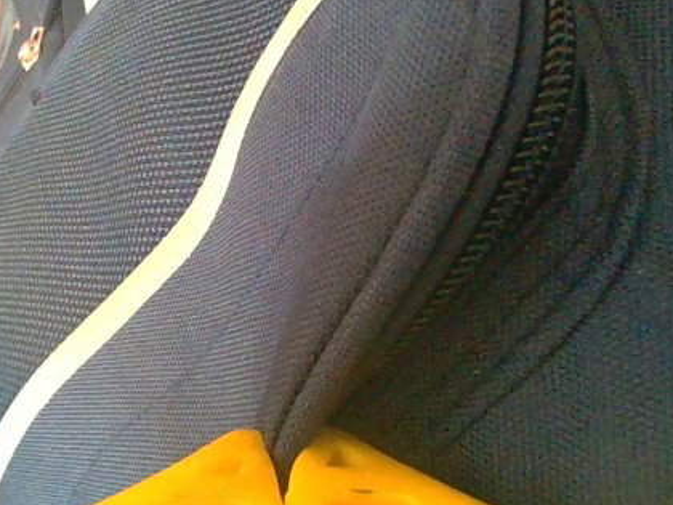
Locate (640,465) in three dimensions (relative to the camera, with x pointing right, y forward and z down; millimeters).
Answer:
(38, 85, 27)

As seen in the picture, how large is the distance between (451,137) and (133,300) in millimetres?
67

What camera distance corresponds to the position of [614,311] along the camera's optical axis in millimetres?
89

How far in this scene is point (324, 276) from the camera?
0.287 feet

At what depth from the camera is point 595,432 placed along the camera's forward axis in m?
0.087

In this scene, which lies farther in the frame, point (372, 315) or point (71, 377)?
point (71, 377)

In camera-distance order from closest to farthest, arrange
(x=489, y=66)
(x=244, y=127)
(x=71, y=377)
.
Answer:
(x=489, y=66) < (x=244, y=127) < (x=71, y=377)

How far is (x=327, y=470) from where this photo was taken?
0.078 m

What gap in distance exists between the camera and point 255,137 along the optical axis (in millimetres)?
100

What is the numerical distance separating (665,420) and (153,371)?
7.9 centimetres

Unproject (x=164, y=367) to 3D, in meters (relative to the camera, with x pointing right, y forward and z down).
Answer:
(-0.030, 0.109, 0.020)

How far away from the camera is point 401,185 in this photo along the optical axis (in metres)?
0.082

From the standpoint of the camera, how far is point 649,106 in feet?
0.299

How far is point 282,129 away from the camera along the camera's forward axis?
0.314ft

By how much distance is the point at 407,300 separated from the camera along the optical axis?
8.5 cm

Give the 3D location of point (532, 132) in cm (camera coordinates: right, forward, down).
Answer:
(2.4, 8.2, -1.5)

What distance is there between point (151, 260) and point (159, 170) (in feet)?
0.055

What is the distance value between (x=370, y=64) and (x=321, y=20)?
0.014 metres

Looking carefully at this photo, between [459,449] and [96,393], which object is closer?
[459,449]

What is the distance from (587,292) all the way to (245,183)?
0.052 m

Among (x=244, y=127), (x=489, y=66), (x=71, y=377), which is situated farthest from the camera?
(x=71, y=377)
